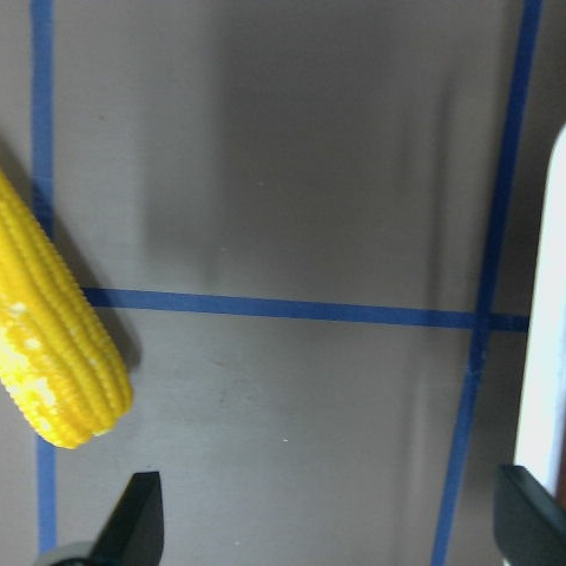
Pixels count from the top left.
fingertip advance needed to reach the corn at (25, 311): 89 millimetres.
the corn side relative to gripper (left/right): Left.
up-down alignment to the corn, tool frame: Up by 36 millimetres.
